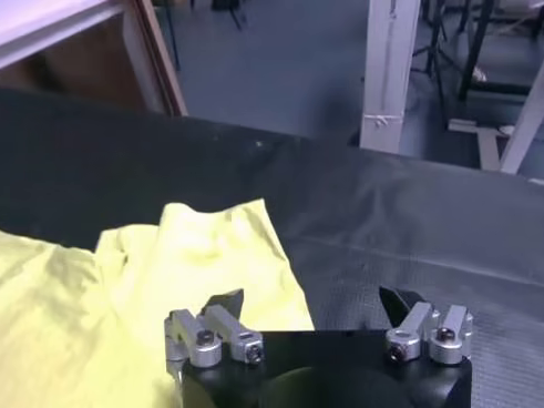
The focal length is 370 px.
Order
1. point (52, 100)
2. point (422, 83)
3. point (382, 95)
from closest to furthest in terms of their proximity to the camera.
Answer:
point (52, 100) → point (382, 95) → point (422, 83)

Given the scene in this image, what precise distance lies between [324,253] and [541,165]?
171.0 cm

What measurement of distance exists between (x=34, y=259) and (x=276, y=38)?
2.787 m

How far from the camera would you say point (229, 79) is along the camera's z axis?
2.332 m

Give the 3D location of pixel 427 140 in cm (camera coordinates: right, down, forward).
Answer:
(73.0, -29.9, 167.1)

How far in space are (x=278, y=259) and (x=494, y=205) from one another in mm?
189

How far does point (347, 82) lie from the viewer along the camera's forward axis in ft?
7.213

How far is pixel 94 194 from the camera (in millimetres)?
351

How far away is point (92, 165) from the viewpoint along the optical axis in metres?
0.382

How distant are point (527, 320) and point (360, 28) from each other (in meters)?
2.995

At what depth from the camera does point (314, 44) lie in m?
2.616

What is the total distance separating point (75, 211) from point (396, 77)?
847mm

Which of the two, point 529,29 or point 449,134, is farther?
point 529,29

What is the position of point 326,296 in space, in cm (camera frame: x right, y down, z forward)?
(3.8, 6.4, 25.2)

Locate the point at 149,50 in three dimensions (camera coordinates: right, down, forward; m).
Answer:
(-0.360, -0.451, 1.104)

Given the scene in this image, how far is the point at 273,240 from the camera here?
0.281 meters

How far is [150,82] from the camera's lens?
3.767ft

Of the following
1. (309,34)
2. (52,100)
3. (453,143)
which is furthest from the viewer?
(309,34)

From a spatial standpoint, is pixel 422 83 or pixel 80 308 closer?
pixel 80 308

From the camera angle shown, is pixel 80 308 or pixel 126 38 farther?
pixel 126 38

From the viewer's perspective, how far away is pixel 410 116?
181.8 centimetres

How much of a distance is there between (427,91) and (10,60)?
1.867m

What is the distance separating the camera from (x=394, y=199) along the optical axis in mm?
311
